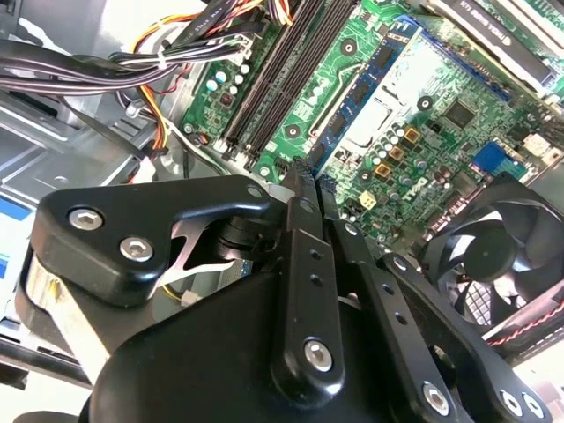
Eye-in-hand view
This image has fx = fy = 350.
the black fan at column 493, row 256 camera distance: 8.7 inches
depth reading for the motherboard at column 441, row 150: 11.4 inches
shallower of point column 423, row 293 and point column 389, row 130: Point column 423, row 293
